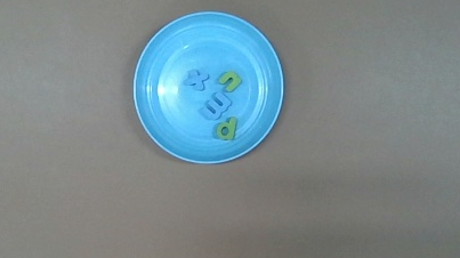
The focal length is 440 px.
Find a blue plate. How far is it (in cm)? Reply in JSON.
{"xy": [208, 88], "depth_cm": 60.7}
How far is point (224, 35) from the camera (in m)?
0.59
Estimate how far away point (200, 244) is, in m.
0.64
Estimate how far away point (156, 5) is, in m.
0.60
